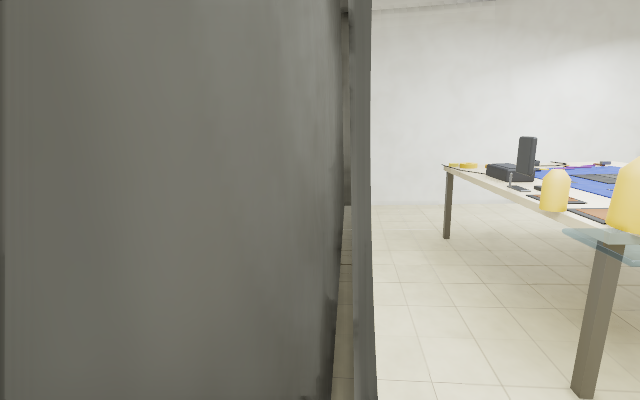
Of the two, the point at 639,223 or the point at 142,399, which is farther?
the point at 639,223

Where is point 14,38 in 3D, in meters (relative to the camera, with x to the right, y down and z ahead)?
(-0.091, -0.048, 0.089)

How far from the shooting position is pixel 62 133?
0.103 metres

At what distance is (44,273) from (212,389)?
15.8 cm

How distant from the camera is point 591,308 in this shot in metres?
1.177

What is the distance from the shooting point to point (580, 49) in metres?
3.739

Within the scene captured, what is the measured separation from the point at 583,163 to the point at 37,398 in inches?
142.96

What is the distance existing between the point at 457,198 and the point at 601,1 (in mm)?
2845

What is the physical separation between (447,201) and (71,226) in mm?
3142

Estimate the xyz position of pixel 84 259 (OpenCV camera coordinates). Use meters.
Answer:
(-0.087, 0.022, 0.111)

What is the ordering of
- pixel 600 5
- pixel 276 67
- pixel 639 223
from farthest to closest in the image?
1. pixel 600 5
2. pixel 639 223
3. pixel 276 67

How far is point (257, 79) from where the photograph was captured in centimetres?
32.4

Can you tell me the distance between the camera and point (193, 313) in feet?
0.612

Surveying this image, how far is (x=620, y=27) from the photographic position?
364.5cm

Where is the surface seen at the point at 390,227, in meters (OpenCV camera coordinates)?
(0.813, 0.317, 3.453)

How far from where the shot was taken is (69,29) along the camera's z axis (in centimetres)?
10.6

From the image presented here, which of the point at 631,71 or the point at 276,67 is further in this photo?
the point at 631,71

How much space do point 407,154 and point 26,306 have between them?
4.408 meters

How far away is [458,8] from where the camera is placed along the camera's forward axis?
376.3 centimetres

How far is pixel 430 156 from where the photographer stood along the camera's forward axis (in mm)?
4215

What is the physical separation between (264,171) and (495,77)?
4.544m

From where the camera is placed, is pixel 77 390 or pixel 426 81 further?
pixel 426 81

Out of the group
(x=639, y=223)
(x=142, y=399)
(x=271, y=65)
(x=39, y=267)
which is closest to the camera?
(x=39, y=267)
